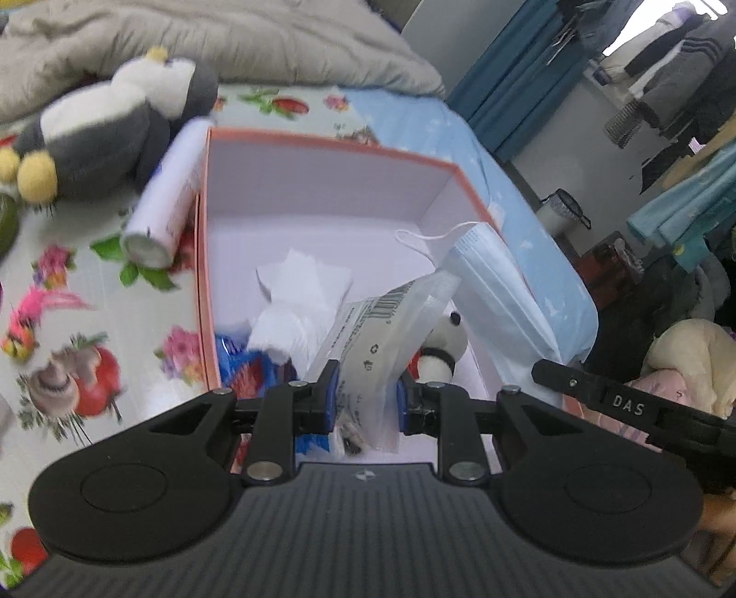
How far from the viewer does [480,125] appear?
2.06 meters

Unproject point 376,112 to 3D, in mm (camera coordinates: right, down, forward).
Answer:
(18, -360, 644)

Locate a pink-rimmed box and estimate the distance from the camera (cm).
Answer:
(322, 142), 32.5 cm

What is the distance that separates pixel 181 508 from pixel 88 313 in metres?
0.30

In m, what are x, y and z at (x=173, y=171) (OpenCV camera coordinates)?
(-0.203, -0.122, 0.305)

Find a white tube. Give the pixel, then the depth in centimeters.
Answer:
[169, 197], 28.9 centimeters

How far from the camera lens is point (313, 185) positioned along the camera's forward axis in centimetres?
37.2

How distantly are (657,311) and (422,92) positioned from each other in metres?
1.32

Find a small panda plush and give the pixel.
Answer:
(445,340)

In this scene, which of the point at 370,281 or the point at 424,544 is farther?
the point at 370,281

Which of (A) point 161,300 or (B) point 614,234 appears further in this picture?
(B) point 614,234

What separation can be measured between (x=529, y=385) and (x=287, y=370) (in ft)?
0.56

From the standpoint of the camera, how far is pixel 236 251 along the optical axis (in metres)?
0.35

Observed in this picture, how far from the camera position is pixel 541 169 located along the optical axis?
6.648 feet

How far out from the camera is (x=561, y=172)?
191.0cm

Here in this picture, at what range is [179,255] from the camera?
1.055 ft

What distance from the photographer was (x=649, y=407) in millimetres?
118

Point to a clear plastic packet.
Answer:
(386, 313)

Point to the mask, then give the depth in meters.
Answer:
[492, 284], 0.206 meters

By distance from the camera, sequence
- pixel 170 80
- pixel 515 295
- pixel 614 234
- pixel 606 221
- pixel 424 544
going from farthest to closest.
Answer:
pixel 606 221, pixel 614 234, pixel 170 80, pixel 515 295, pixel 424 544

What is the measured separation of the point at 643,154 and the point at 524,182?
90.9 cm

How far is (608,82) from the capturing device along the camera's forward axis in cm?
105.4
